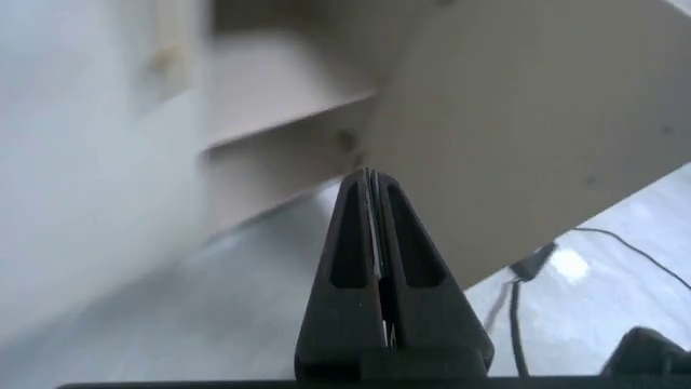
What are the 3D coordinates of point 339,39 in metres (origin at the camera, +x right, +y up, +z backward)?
(-0.009, 0.333, -0.733)

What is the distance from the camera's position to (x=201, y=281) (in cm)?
77.5

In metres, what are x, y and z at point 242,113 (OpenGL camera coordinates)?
(-0.163, 0.135, -0.562)

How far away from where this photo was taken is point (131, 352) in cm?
65.8

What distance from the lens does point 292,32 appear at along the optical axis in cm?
73.6

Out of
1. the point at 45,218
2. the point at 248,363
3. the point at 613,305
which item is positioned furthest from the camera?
the point at 613,305

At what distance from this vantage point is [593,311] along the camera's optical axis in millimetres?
1014

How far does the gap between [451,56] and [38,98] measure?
0.525 meters

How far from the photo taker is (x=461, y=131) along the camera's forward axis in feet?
1.991

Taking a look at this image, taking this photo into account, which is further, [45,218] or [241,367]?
[241,367]

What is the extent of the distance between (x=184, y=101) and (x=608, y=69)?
0.505 metres

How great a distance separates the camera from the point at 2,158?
294 millimetres

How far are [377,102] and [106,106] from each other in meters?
0.495

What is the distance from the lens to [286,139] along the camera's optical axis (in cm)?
90.8

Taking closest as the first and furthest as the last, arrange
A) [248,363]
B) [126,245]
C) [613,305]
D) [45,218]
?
[45,218] → [126,245] → [248,363] → [613,305]

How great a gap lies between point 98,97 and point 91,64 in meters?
0.036

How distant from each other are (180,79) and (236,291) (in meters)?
0.560

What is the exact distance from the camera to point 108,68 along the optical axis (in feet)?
0.952

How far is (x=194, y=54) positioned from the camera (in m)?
0.334

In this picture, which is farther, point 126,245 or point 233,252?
point 233,252

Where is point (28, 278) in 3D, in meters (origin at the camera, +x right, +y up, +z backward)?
(-0.415, -0.106, -0.455)

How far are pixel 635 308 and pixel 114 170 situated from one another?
141.7 cm
